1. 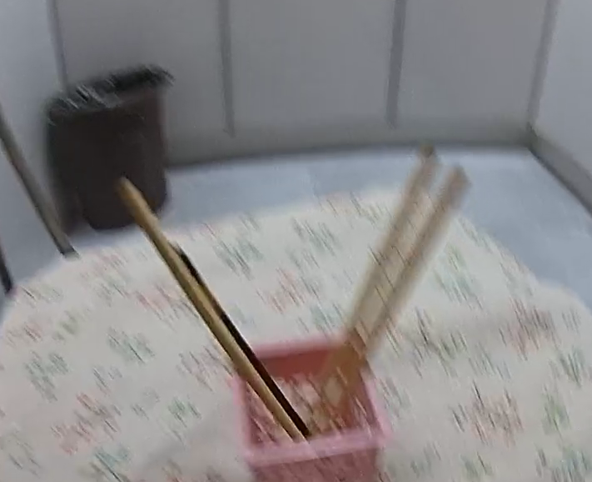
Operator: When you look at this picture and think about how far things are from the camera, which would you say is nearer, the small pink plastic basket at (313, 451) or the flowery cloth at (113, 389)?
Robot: the small pink plastic basket
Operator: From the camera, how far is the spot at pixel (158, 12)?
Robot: about 1.079 metres
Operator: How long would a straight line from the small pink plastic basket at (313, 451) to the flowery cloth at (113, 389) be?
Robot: about 0.226 metres
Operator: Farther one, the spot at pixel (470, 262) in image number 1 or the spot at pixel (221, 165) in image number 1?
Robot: the spot at pixel (221, 165) in image number 1
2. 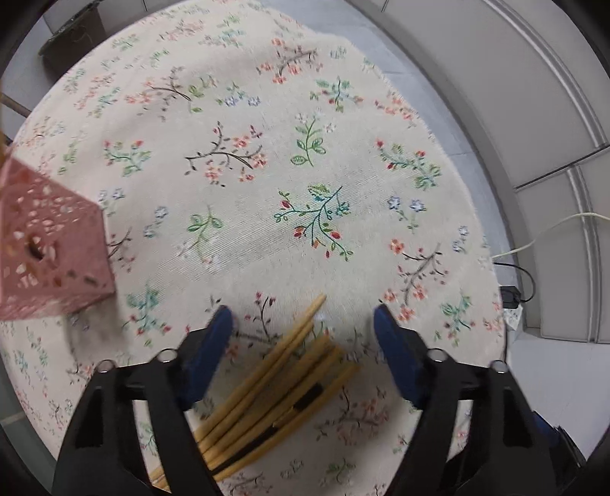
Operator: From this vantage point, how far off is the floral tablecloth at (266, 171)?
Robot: about 0.143 metres
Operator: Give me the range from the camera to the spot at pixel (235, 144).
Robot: about 0.142 metres
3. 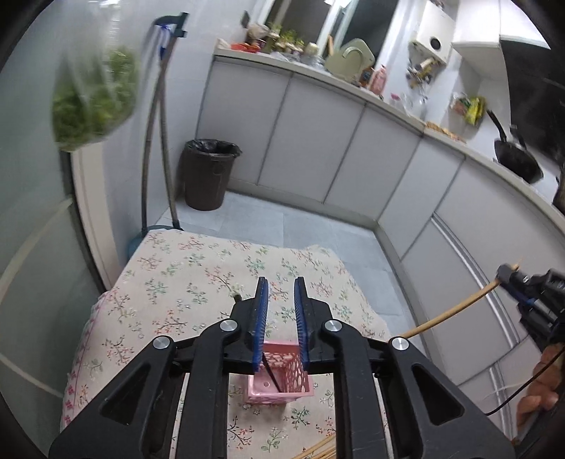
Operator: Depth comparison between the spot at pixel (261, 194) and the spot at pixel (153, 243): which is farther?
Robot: the spot at pixel (261, 194)
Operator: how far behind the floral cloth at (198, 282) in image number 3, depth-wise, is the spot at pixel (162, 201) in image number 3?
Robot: about 0.484 metres
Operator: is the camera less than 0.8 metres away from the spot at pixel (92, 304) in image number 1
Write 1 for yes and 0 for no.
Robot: 1
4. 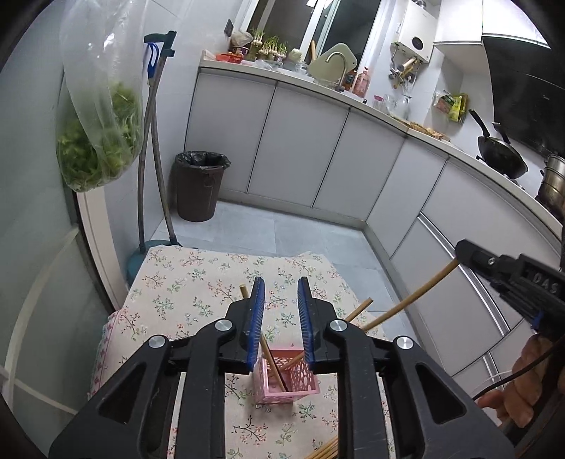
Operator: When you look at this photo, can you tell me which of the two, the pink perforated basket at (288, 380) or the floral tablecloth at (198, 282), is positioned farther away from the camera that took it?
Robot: the floral tablecloth
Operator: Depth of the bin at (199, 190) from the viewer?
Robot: about 0.940 metres
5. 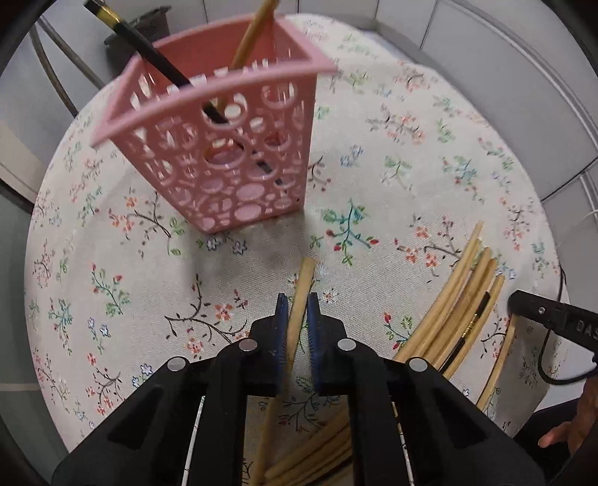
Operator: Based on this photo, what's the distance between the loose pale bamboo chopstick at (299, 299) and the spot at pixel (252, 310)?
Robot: about 0.027 metres
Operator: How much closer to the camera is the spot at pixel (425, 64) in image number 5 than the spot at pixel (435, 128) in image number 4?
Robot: 1.001 metres
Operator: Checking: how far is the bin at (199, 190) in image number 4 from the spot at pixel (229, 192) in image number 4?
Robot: about 0.304 metres
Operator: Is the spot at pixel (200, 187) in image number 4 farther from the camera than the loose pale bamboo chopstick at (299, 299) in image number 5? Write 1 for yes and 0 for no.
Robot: 1
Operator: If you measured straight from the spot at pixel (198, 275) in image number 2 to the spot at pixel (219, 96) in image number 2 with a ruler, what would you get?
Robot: about 0.135 metres
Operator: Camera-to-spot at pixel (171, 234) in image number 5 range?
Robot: about 0.139 metres
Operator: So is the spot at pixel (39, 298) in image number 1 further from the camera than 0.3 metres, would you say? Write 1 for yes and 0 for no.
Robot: 1
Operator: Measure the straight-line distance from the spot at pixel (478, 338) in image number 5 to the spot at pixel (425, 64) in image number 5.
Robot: about 0.357 metres
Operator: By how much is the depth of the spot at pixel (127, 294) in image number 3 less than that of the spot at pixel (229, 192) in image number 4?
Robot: 0.922 metres
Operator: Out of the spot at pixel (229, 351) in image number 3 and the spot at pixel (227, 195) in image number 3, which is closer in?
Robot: the spot at pixel (229, 351) in image number 3
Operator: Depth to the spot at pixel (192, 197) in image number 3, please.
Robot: about 0.987 metres
